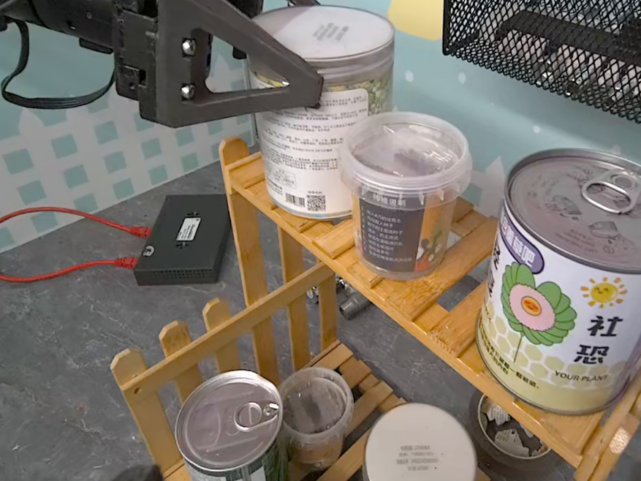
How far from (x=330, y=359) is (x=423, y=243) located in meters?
0.33

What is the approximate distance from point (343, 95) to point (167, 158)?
701 mm

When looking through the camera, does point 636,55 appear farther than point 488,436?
No

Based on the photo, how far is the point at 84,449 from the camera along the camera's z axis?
1.733 ft

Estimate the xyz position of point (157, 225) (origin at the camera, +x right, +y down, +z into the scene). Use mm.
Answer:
(-225, -22, 748)

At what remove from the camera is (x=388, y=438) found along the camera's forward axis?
0.38 metres

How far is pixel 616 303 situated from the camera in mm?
163

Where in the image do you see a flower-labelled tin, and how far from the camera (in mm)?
(587, 286), 164 mm

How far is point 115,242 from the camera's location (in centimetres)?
76.0

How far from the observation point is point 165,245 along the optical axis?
0.71m

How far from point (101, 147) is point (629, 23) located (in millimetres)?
755

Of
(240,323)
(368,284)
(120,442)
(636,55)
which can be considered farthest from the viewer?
(120,442)

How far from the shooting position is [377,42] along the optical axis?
0.27m

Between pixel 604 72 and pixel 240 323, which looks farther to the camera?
pixel 240 323

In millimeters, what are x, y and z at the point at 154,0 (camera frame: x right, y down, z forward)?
(-80, -113, 258)

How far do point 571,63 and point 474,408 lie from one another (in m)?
0.34

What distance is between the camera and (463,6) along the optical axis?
1.228 feet

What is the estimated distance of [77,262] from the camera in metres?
0.73
